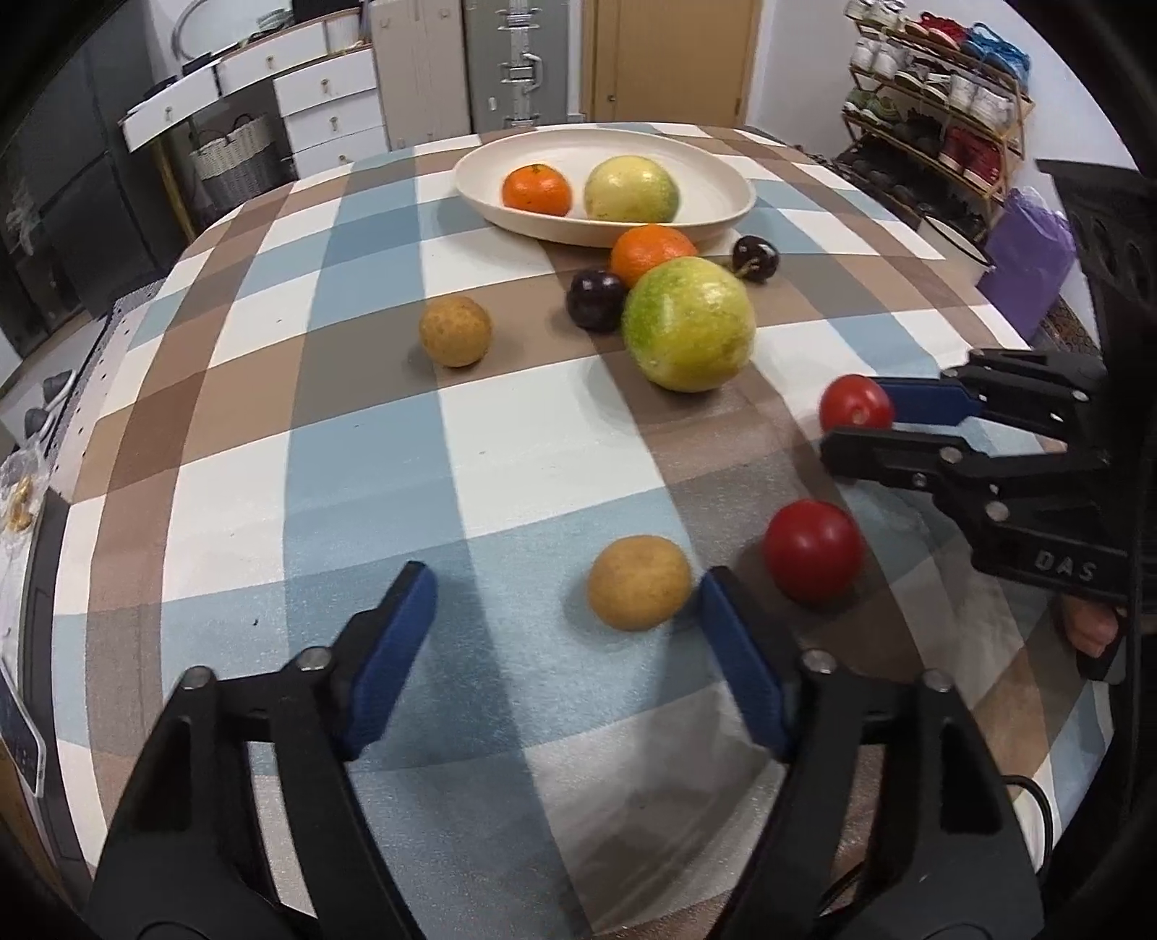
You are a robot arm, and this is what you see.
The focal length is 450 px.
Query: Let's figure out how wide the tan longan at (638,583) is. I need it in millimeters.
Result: 32 mm
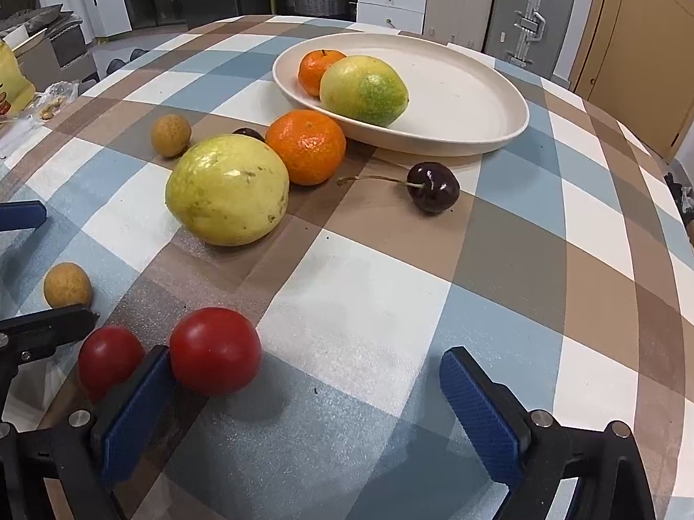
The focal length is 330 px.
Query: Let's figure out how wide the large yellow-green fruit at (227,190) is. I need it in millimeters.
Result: 53 mm
